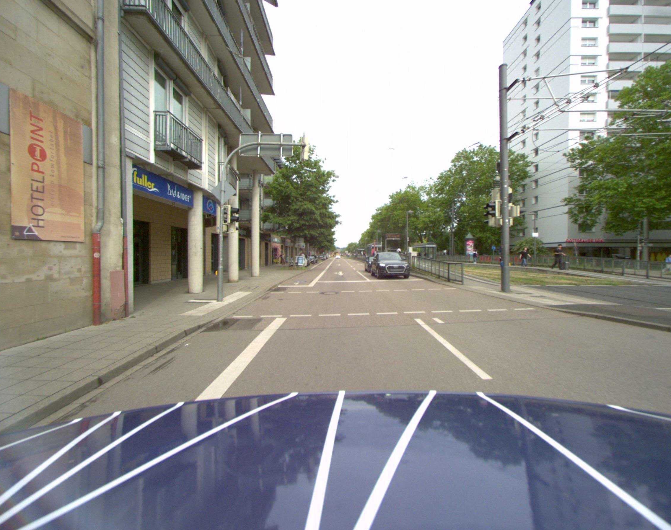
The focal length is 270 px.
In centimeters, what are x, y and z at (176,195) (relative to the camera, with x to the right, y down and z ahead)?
(-528, -230, 900)

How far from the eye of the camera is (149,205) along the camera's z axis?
12.9m

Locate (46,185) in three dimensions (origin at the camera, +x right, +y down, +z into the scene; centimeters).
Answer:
(-475, -132, 452)

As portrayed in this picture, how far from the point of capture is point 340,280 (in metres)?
16.8

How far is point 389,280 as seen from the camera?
52.0 ft

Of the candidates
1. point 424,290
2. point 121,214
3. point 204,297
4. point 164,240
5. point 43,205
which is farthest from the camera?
point 164,240

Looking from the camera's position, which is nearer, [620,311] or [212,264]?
[620,311]

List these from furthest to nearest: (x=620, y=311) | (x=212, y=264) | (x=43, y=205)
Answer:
(x=212, y=264) > (x=620, y=311) > (x=43, y=205)

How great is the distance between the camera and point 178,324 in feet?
21.0

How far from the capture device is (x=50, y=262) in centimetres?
465

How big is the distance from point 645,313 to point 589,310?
46.6 inches

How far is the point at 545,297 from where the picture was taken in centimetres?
894

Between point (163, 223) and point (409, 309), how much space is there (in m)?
13.0

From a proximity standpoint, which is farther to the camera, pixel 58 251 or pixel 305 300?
pixel 305 300

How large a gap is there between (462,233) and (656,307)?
5656cm

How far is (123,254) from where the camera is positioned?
629 centimetres

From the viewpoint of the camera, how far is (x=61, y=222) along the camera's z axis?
4781mm

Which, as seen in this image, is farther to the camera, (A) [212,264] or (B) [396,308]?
(A) [212,264]

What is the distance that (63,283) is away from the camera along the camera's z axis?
4875 mm

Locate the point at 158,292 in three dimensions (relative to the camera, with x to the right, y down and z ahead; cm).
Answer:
(-717, 112, 1116)

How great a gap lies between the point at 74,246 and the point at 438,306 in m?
8.52

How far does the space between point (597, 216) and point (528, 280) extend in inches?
1172

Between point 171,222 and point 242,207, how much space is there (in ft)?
39.9
